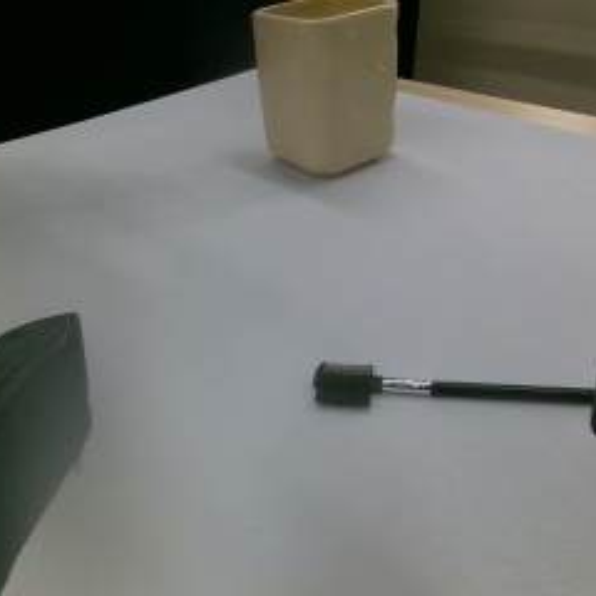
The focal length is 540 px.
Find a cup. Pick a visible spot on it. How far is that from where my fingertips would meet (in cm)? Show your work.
Where the fingertips would meet: at (334, 338), depth ≈ 11.2 cm
Cup: at (326, 45), depth ≈ 34.4 cm
Ahead = object depth − fingertip depth = 34.4 − 11.2 = 23.2 cm
Right of the fingertips ≈ 1.4 cm
Down from the fingertips ≈ -17.0 cm
Total distance = √(ahead² + right² + down²) = √(23.2² + 1.4² + (-17.0)²) = 28.8 cm
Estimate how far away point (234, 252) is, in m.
0.331
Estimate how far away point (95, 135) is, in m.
0.535
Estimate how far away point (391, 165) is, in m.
0.412
